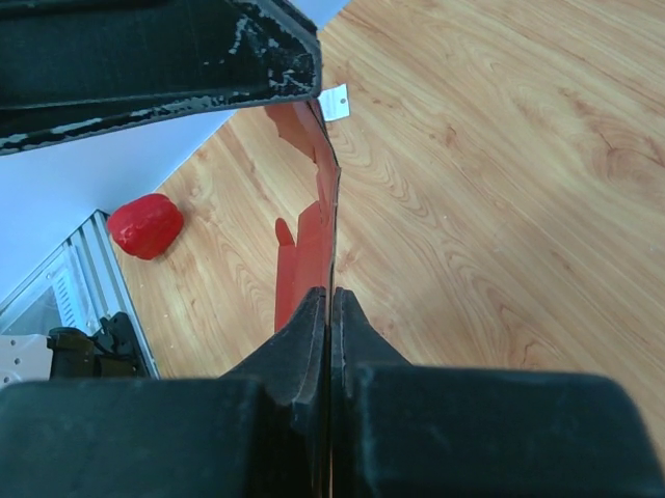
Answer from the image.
Q: What's the range from the camera to the spot at pixel (381,292)?
A) 223 millimeters
B) 104 millimeters
C) 476 millimeters
A: C) 476 millimeters
Q: What's the range from the camera to the spot at pixel (643,182)?
A) 237 millimeters
B) 400 millimeters
A: B) 400 millimeters
Q: What's the range from the camera to the spot at pixel (24,64)?
A) 53 millimeters
B) 129 millimeters
C) 83 millimeters
A: C) 83 millimeters
